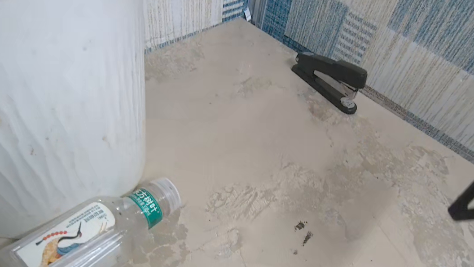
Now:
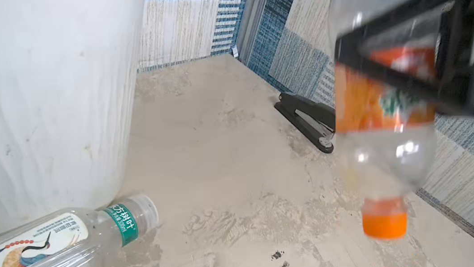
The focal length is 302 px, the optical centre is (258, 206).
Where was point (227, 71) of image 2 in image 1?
[240, 37]
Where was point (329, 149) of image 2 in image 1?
[352, 109]
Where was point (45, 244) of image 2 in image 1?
[77, 234]
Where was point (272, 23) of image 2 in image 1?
out of view
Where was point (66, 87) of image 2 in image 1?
[74, 83]
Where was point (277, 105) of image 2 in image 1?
[294, 68]
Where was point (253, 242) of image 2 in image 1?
[276, 215]
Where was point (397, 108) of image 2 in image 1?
moved
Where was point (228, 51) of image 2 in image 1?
[240, 15]
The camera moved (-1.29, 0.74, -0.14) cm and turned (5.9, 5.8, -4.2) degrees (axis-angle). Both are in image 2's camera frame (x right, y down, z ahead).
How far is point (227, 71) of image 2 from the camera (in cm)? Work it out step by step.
Same point in image 1: (240, 37)
Lens distortion: small, but non-square pixels can throw off triangulation
Estimated depth ≈ 66.6 cm
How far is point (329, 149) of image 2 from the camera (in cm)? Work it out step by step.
Same point in image 1: (352, 109)
Lens distortion: small, but non-square pixels can throw off triangulation
Estimated depth ≈ 59.2 cm
